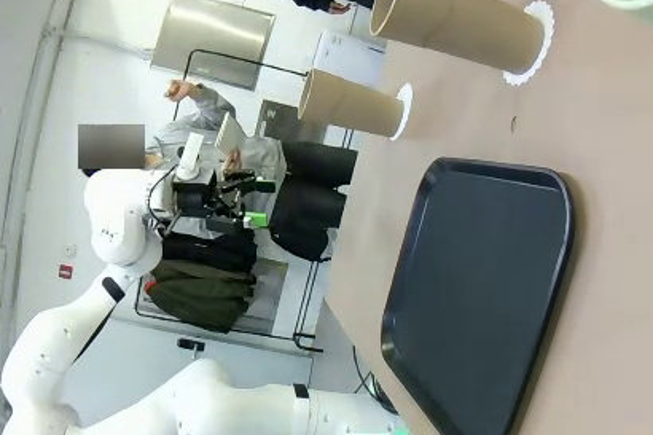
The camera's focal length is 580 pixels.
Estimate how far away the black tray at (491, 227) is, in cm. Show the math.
Physical size ≈ 26.4 cm
Edge pixels: (435, 426), (510, 165)
Size in the image = √((510 - 435)² + (426 - 165)²) = 272 px
Distance = focal length × physical size / size in the image = 580 × 26.4 / 272 = 56.3 cm
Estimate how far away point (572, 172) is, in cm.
44.3
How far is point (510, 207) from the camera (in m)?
0.525
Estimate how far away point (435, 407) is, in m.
0.591
